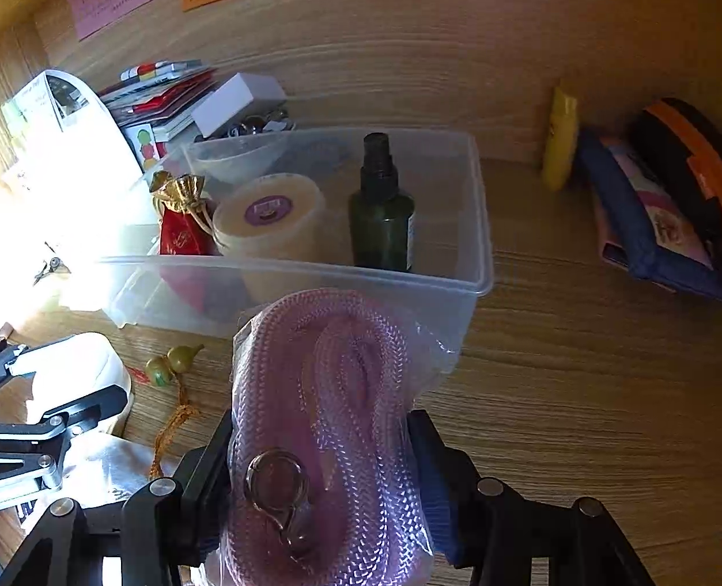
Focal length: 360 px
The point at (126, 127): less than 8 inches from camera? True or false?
False
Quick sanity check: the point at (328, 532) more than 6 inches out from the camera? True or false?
False
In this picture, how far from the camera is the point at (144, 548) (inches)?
1.8
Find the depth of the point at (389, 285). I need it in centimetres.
14.2
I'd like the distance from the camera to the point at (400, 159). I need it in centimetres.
25.6
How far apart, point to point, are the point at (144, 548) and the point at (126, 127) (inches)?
14.7
